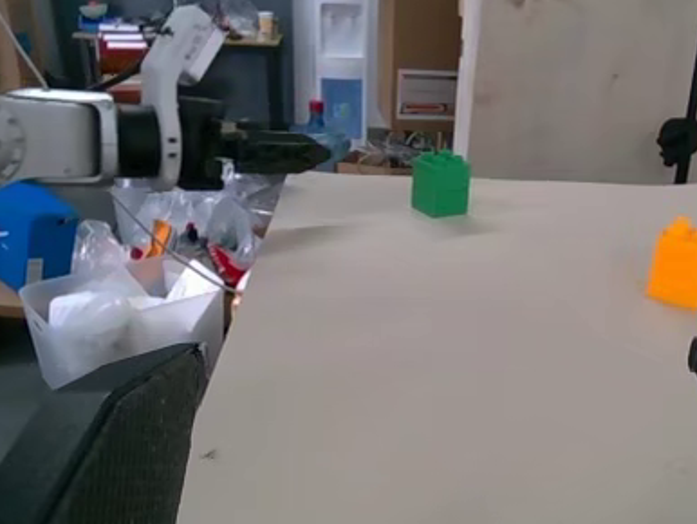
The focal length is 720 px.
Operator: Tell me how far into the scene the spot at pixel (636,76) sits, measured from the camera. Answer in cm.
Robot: Around 100.2 cm.
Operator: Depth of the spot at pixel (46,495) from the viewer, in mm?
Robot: Approximately 63 mm.
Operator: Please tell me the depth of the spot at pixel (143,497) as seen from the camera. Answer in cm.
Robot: I'd say 7.9 cm.
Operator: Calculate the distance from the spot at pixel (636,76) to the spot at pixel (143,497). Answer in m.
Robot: My estimate is 1.062 m.
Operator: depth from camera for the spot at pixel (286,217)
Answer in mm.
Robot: Maybe 534 mm.
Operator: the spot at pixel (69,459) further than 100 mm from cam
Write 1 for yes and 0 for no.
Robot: 0
